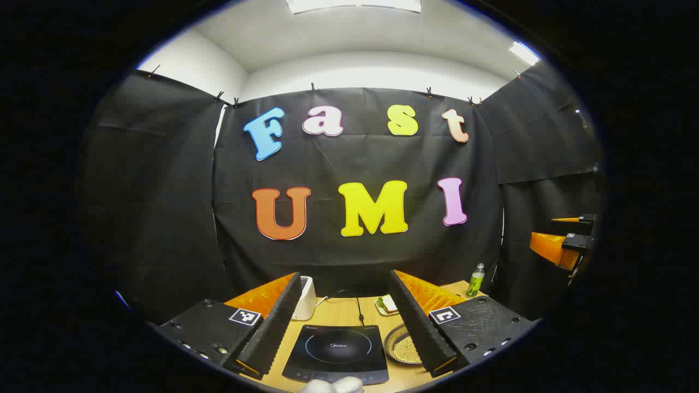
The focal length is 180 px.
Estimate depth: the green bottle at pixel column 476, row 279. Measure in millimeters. 526
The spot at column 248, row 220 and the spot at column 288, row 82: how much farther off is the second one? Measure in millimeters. 235
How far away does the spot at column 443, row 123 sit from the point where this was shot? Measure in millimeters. 951
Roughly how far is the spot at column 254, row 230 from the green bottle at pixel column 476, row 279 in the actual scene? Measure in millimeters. 1098
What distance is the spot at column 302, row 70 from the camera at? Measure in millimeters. 1065
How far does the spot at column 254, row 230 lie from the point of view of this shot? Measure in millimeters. 800
